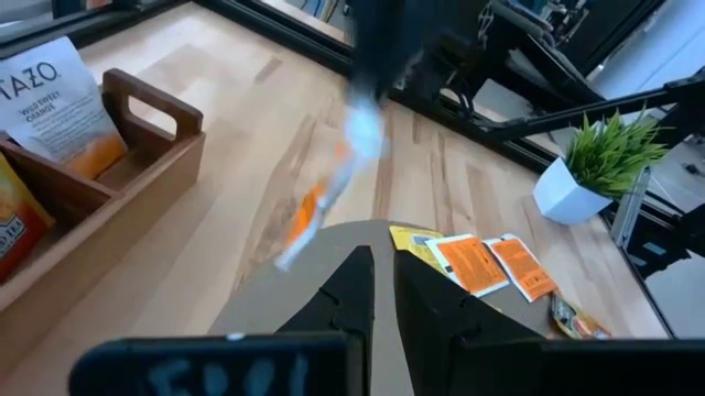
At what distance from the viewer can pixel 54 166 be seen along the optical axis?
0.192 metres

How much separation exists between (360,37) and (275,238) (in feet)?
0.680

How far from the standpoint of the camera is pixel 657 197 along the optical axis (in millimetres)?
704

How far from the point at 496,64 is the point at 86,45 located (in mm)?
792

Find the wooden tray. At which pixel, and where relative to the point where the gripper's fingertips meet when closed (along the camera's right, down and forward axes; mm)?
(105, 209), offset (-143, -15, 79)

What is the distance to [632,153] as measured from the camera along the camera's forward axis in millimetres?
432

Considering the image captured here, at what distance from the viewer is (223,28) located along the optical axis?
1.583 ft

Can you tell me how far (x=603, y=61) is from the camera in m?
3.412

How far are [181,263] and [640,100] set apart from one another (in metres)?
0.618

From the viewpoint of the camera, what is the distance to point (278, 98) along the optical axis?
16.68 inches

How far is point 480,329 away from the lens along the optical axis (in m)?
0.062

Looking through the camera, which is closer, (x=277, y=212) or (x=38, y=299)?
(x=38, y=299)

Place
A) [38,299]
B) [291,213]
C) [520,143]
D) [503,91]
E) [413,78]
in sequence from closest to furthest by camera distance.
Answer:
[38,299], [291,213], [413,78], [520,143], [503,91]

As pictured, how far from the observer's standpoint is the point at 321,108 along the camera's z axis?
450mm

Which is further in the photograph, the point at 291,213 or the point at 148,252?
the point at 291,213

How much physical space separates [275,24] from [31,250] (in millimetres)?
439

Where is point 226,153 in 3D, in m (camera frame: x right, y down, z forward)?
(-0.118, -0.044, 0.325)

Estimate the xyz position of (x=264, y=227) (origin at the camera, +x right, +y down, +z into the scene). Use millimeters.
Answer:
(-73, 21, 286)
